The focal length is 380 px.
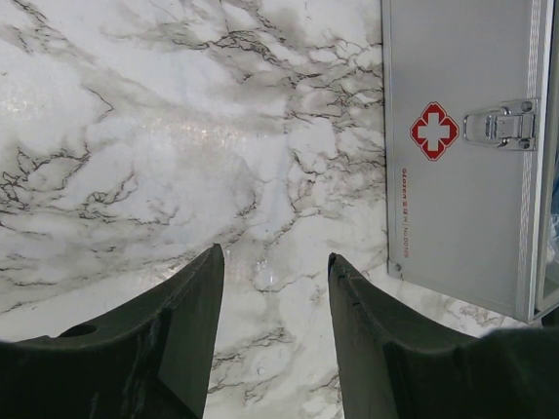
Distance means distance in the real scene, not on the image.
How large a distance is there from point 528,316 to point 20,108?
0.31 metres

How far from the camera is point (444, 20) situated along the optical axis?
0.25 metres

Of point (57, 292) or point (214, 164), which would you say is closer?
point (57, 292)

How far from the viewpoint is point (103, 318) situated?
3.44 inches

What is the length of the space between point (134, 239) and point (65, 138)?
6.3cm

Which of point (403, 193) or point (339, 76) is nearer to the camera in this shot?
point (339, 76)

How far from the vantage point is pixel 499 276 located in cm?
24.8

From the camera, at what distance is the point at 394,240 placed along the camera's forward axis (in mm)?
323

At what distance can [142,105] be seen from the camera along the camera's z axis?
0.690 ft

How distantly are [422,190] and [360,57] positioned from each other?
11.2 cm

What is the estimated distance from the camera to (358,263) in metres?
0.32

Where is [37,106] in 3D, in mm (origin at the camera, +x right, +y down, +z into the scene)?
(-116, -49, 185)

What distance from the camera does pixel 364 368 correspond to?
0.256 feet

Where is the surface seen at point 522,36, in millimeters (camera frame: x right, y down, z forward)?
(136, -97, 209)

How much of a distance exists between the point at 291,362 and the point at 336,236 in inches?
4.07

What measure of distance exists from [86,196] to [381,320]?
0.17m

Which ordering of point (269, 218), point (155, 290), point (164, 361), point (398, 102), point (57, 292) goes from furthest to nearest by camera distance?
point (398, 102) → point (269, 218) → point (57, 292) → point (155, 290) → point (164, 361)

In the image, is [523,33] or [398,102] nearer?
[523,33]

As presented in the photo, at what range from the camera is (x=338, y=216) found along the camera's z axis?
296mm

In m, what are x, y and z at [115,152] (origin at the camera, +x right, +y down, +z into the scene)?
(-0.087, -0.030, 0.206)

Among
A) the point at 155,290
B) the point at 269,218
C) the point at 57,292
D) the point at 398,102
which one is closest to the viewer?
the point at 155,290

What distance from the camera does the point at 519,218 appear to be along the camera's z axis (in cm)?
23.0

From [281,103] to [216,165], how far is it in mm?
62
